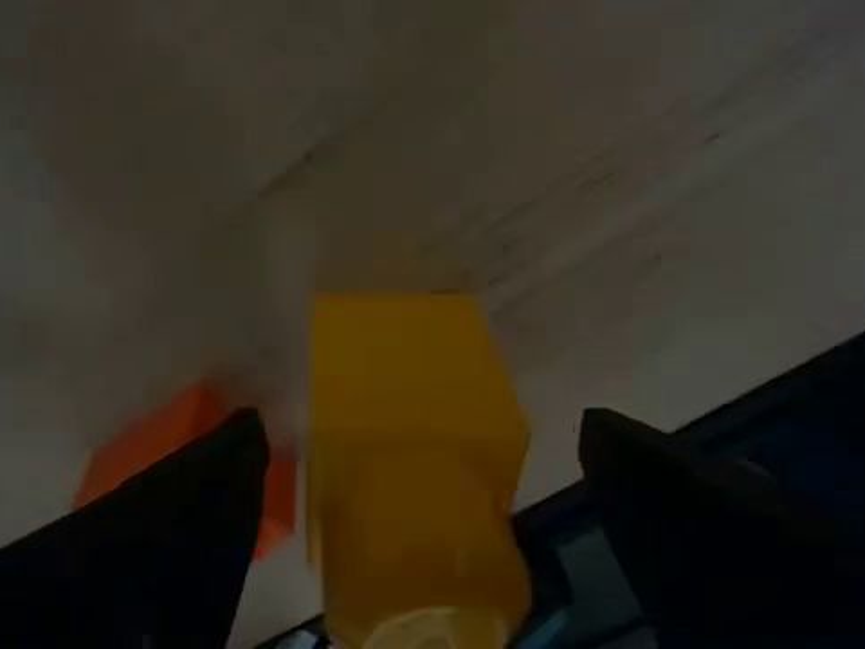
- If this camera image were flipped horizontally once, which side of the yellow block at column 409, row 424 would the orange block at column 150, row 440 be on: left or right?
- Right.
- Which word, right or left, makes 'the orange block at column 150, row 440 is not to the ___ of the gripper' true from the camera's view?
- Right.
